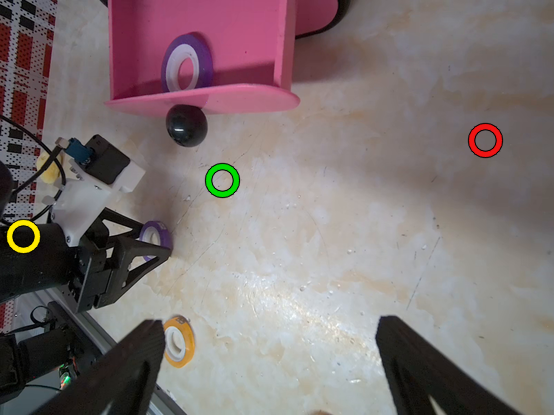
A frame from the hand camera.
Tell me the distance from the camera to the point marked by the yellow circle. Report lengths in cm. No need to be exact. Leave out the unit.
19
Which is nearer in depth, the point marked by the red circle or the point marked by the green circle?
point marked by the red circle
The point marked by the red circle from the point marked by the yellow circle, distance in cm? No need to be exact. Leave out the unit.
37
